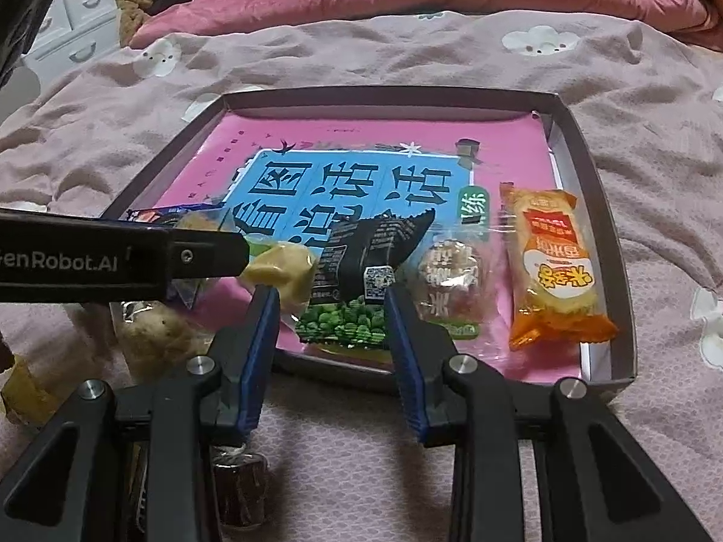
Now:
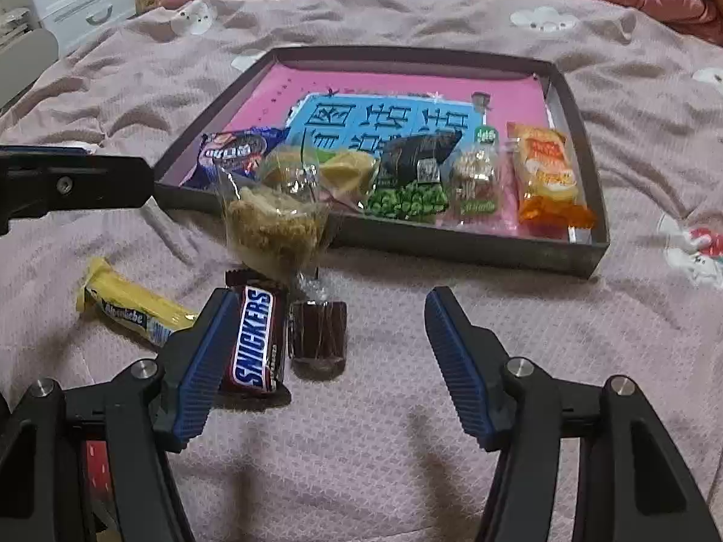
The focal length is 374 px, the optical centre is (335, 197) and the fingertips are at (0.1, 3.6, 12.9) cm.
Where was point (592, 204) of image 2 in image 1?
[614, 308]
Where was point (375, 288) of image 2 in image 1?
[311, 430]
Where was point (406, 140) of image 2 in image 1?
[357, 226]
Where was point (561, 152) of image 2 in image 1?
[572, 228]
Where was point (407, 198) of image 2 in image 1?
[352, 318]
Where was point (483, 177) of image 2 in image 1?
[461, 283]
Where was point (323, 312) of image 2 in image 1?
[233, 477]
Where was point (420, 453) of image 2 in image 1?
out of view
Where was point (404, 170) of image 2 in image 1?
[347, 279]
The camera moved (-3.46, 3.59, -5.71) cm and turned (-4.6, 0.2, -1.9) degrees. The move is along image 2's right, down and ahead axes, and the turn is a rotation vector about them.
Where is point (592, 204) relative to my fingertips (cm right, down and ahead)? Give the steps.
Same point in image 1: (614, 308)
Lens distortion: too large to triangulate
Estimated depth ~ 18.3 cm
Right of the camera ~ 15.3 cm
Down from the camera ~ 0.4 cm
Offset = (right, down, depth) - fingertips = (15.3, 0.4, 18.3) - (0.1, 3.6, 12.9) = (15.2, -3.2, 5.4) cm
Would closing now pinch that exact spot? no
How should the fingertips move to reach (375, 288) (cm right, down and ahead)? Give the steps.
Same point in image 1: (311, 430)
Lens distortion: too large to triangulate
Estimated depth ~ 19.5 cm
Right of the camera ~ 2.1 cm
Down from the camera ~ 4.9 cm
Offset = (right, down, depth) - fingertips = (2.1, 4.9, 19.5) - (0.1, 3.6, 12.9) = (2.0, 1.3, 6.6) cm
Would closing now pinch that exact spot? no
